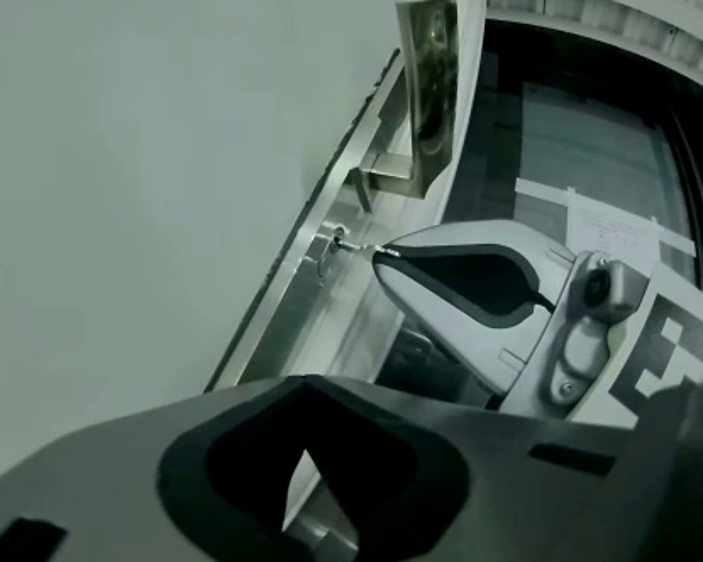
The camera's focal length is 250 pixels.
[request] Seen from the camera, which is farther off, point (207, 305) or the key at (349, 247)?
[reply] the key at (349, 247)
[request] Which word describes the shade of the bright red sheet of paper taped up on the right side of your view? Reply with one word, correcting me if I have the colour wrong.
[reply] White
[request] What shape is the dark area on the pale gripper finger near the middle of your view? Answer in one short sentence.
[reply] It is roughly teardrop-shaped.
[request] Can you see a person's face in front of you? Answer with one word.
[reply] No
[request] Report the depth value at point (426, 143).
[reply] 0.141 m.
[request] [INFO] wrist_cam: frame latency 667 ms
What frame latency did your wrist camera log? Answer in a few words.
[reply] 667 ms
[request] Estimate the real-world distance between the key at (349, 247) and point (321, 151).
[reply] About 0.082 m apart.
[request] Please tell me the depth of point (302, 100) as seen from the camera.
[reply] Close to 0.114 m.
